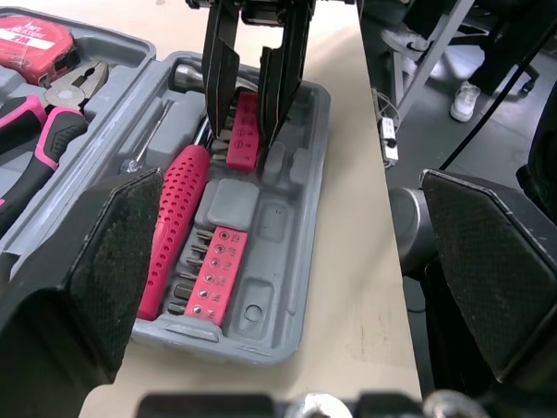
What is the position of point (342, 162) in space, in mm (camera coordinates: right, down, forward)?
(41, -30, 235)

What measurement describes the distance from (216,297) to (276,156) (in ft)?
0.315

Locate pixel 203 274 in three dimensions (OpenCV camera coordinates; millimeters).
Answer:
(-32, 28, 154)

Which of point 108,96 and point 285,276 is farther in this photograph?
point 108,96

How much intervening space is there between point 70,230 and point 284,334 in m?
0.102

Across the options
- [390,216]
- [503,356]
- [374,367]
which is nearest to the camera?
[503,356]

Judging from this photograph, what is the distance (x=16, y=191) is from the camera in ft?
0.555

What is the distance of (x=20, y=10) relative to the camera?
0.257 m

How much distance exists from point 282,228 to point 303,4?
0.119 meters

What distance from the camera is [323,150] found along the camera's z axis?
0.225 m

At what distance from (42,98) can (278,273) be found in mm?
183

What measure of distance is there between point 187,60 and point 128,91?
0.167 ft

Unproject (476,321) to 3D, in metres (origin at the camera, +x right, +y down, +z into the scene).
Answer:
(0.040, 0.023, 0.074)

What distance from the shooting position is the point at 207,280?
0.153 m

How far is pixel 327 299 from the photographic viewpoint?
6.68 inches

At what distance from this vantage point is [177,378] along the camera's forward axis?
136 mm

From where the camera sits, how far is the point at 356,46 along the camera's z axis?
368 mm

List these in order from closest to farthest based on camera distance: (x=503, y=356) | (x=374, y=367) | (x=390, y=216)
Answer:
(x=503, y=356)
(x=374, y=367)
(x=390, y=216)

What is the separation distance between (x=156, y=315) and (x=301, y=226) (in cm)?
7.6

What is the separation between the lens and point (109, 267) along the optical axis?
0.065 meters

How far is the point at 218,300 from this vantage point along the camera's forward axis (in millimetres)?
147

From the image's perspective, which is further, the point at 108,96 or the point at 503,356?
the point at 108,96

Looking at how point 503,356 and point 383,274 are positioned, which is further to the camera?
point 383,274
